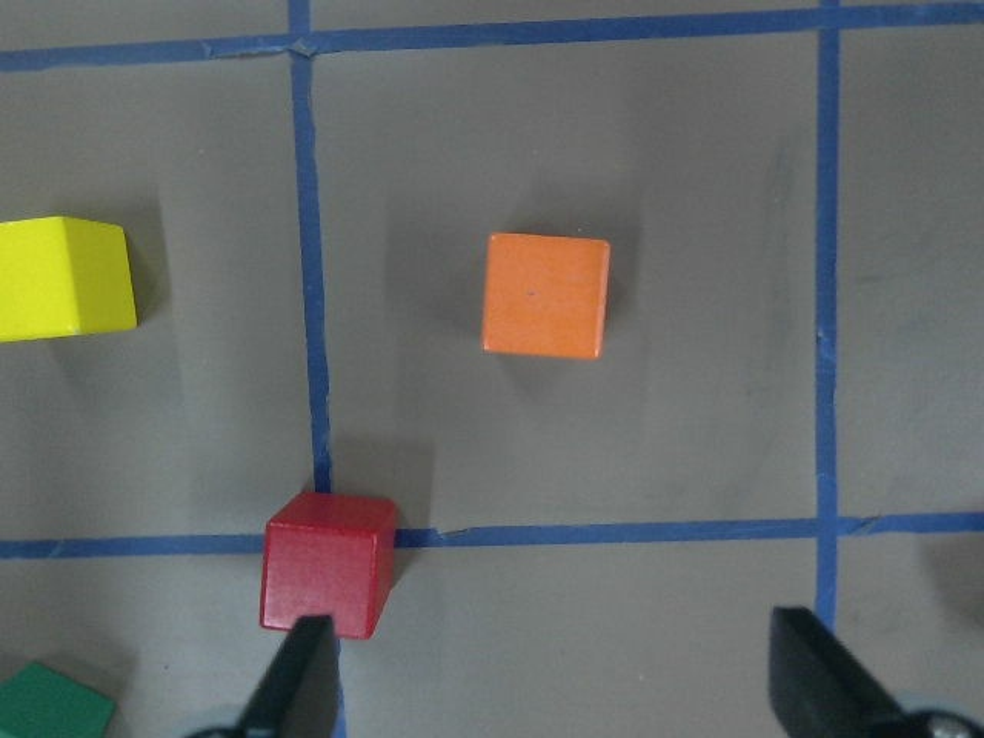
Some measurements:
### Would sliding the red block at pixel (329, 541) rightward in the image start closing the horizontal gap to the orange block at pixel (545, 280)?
Yes

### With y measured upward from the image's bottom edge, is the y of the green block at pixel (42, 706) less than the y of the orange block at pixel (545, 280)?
Yes

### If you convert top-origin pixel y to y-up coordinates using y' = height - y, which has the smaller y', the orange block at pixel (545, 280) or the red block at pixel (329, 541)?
The red block

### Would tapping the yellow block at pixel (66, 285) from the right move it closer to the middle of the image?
No

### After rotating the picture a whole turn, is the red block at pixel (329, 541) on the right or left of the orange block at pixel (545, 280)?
Left

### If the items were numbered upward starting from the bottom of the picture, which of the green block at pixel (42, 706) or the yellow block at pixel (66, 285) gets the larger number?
The yellow block

